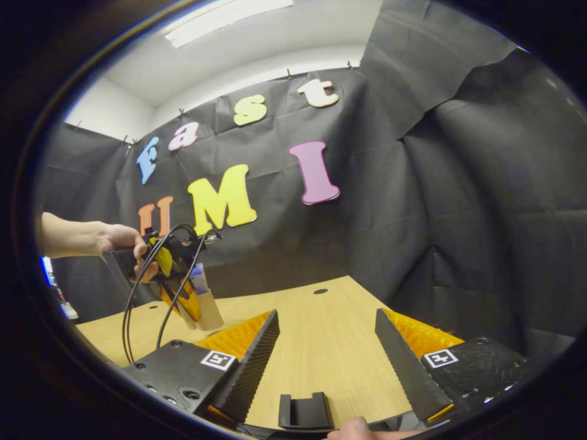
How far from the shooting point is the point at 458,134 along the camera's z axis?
0.388m

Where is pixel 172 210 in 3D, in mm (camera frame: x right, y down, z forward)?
(-738, -68, 1010)

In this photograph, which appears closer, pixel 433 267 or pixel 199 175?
pixel 433 267

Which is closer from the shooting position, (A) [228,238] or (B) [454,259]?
(B) [454,259]

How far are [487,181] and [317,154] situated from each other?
0.692 meters

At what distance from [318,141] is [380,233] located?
0.556m

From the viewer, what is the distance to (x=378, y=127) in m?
0.777

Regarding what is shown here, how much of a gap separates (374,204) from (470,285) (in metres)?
0.564

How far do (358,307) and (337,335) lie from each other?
0.151 meters

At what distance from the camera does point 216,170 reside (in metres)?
0.987

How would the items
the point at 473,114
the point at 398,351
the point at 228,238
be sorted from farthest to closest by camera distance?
the point at 228,238
the point at 473,114
the point at 398,351

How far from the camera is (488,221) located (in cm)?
37.2

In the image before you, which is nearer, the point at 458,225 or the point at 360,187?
the point at 458,225

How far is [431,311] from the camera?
0.653 m

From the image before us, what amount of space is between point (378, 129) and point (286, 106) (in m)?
0.568

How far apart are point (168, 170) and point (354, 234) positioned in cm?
123.3

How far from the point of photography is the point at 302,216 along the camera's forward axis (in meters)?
0.842

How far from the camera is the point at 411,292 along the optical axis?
700mm

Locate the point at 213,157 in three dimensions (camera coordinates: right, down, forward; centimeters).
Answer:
(-47.4, -40.4, 101.3)

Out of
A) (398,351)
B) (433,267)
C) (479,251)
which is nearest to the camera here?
(398,351)

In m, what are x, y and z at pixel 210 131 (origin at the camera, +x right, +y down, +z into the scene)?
(-0.567, -0.641, 1.062)

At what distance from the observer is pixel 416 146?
2.070 ft

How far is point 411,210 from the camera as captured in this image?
0.710m
